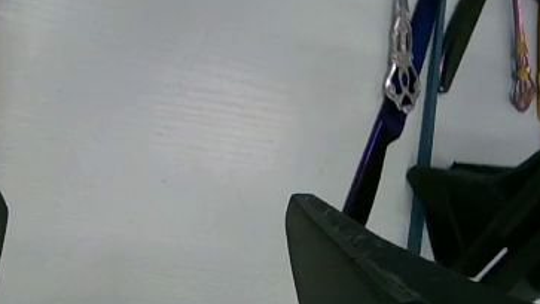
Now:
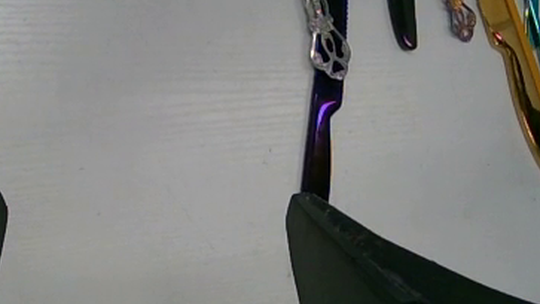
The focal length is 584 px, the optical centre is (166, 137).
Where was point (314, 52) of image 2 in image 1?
[389, 82]
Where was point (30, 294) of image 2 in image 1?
[84, 239]
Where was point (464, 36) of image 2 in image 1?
[521, 106]
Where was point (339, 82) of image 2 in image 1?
[404, 115]
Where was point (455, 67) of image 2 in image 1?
[503, 129]
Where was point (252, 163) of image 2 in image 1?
[309, 168]
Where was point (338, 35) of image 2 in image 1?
[414, 72]
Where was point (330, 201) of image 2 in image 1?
[367, 222]
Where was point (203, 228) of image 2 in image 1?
[252, 217]
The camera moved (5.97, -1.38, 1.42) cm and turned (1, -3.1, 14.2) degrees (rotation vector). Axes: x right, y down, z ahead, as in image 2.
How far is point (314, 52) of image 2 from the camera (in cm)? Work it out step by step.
Match in image 1: (389, 82)
Lens distortion: small
Corrected for the turn = (389, 82) rotated by (-1, 3.1, -14.2) degrees = (405, 33)
Shift in x = 405 - 314 = 91 px
Pixels from centre = 405 - 166 = 239 px
Depth = (focal length * move right - pixels from centre * move ahead) / shift = (584 * 5.97 - 239 * 1.42) / 91 = (3486.48 - 339.38) / 91 = 3147.1 / 91 = 34.6 cm
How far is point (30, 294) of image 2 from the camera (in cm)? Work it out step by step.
Match in image 1: (84, 239)
Lens distortion: small
Corrected for the turn = (84, 239) rotated by (-1, 3.1, -14.2) degrees = (144, 262)
Shift in x = 144 - 30 = 114 px
Pixels from centre = 144 - 166 = -22 px
Depth = (focal length * move right - pixels from centre * move ahead) / shift = (584 * 5.97 - (-22) * 1.42) / 114 = (3486.48 - (-31.24)) / 114 = 3517.72 / 114 = 30.9 cm
